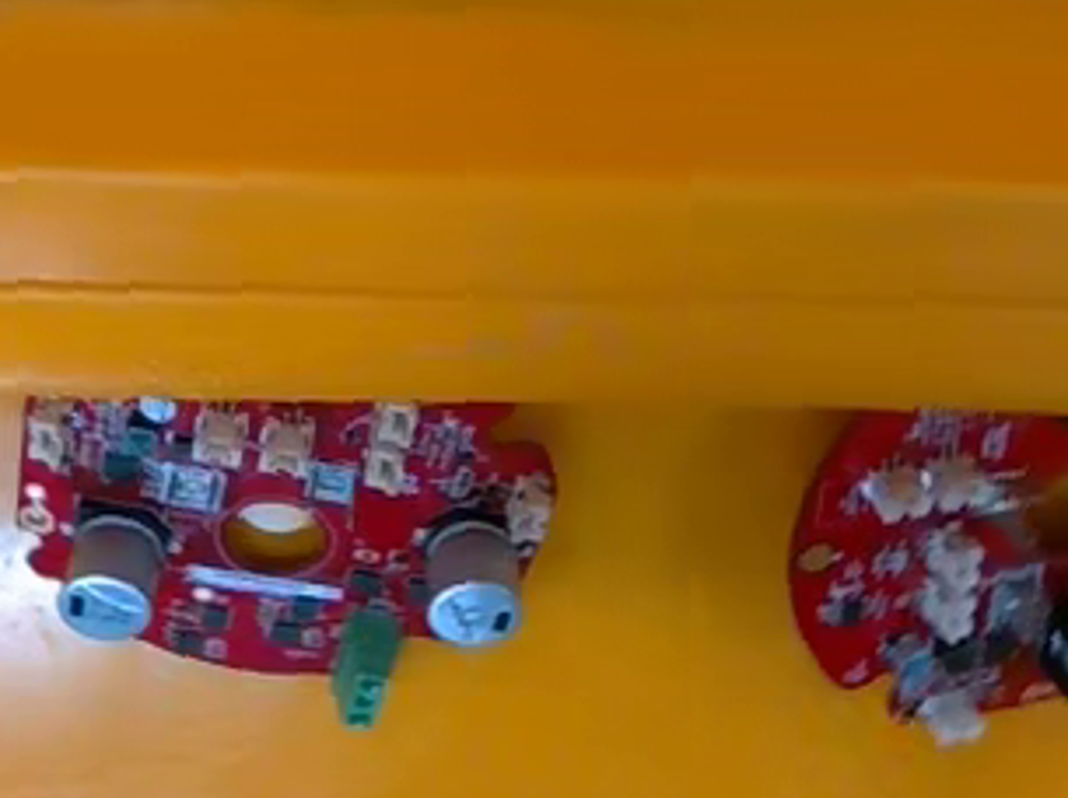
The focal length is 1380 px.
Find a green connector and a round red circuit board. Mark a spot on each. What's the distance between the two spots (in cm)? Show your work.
Green connector: pixel (358, 680), depth ≈ 24.7 cm
Round red circuit board: pixel (372, 495), depth ≈ 24.0 cm
Offset across the image ≈ 3.5 cm
Depth offset = 24.7 - 24.0 = 0.7 cm
Distance = sqrt(offset across the image^2 + depth offset^2) = sqrt(3.5^2 + 0.7^2) = 3.6 cm
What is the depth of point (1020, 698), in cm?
26.2
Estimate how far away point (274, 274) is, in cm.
15.9
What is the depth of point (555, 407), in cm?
24.4
